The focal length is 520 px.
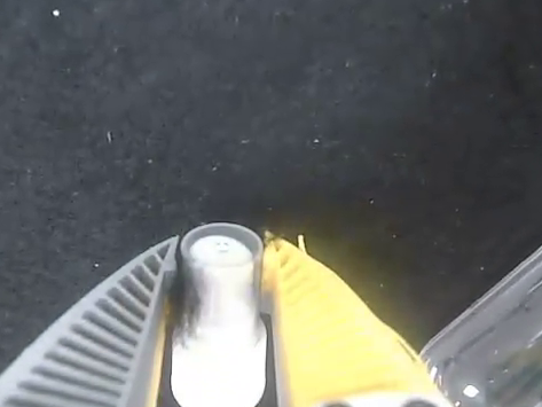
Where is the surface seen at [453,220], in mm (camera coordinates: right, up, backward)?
(49, -5, -143)

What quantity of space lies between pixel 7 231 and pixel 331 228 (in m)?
0.086

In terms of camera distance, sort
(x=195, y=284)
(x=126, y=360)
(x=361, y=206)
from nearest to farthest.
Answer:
(x=126, y=360)
(x=195, y=284)
(x=361, y=206)

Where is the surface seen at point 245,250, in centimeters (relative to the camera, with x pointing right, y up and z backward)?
(-0.5, -1.0, -11.3)

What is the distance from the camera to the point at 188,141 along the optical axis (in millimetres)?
129

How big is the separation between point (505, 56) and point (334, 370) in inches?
3.43

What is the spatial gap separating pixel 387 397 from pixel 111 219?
85 mm

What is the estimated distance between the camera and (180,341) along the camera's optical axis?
11.6cm

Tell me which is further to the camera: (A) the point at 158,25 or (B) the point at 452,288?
(B) the point at 452,288

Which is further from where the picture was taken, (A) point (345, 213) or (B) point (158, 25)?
(A) point (345, 213)

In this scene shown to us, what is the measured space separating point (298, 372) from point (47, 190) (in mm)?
82

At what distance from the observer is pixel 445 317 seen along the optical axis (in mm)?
155

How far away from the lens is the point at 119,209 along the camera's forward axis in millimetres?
135

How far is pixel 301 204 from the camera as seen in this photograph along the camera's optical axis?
138 mm

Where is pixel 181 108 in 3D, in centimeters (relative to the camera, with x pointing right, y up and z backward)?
(-2.2, 2.3, -12.5)

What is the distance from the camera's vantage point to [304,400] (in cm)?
8.1

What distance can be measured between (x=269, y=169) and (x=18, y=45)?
66mm

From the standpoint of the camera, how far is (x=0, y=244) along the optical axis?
13.6 centimetres

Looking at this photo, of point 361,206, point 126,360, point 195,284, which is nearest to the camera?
point 126,360

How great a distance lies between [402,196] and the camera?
139 mm

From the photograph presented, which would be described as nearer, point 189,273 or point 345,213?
point 189,273

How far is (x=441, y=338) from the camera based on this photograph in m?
0.156

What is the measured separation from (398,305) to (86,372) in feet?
0.310
